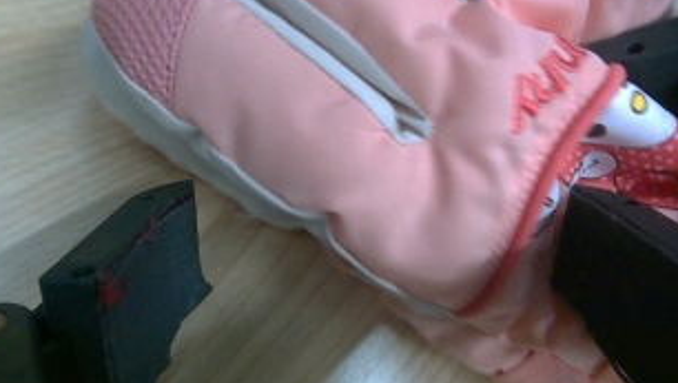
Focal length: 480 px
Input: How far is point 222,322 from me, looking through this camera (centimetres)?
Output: Approx. 10.8 cm
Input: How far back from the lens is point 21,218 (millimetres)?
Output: Approx. 98 mm
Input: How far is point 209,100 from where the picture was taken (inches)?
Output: Approx. 2.9 in
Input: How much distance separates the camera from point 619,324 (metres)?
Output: Approx. 0.075 m
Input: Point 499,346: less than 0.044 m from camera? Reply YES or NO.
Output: NO
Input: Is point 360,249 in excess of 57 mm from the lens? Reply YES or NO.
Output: YES
